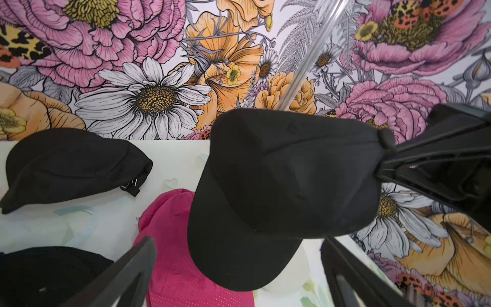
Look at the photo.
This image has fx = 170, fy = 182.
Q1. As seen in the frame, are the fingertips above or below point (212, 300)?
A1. above

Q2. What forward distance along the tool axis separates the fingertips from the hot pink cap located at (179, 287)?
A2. 8.1 cm

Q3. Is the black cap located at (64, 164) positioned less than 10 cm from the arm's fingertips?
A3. no

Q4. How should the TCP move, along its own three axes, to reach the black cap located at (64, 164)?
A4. 30.0 cm to the left, 6.7 cm down, 18.7 cm forward

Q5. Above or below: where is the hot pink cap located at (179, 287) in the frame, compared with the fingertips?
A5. below

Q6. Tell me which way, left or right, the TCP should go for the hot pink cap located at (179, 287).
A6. left

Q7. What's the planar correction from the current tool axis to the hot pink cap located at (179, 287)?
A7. 9.1 cm to the left, 20.3 cm down

